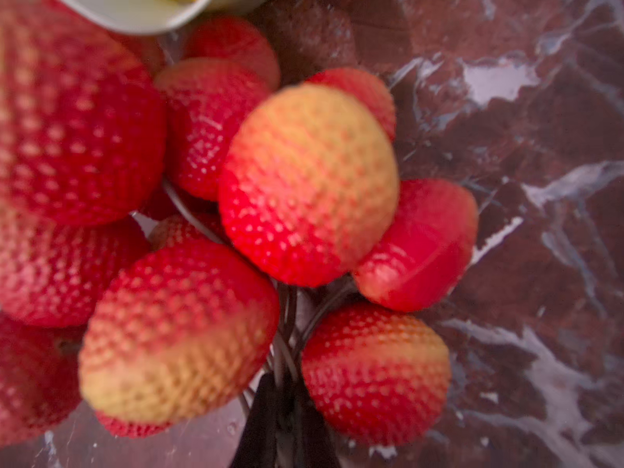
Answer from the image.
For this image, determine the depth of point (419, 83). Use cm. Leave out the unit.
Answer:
10.4
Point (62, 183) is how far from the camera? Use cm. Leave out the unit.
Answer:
4.4
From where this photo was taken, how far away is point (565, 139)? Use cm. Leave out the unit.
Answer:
9.5
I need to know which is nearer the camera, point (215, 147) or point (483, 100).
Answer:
point (215, 147)
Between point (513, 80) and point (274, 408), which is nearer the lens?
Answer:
point (274, 408)
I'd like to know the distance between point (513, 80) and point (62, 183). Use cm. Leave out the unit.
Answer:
13.2
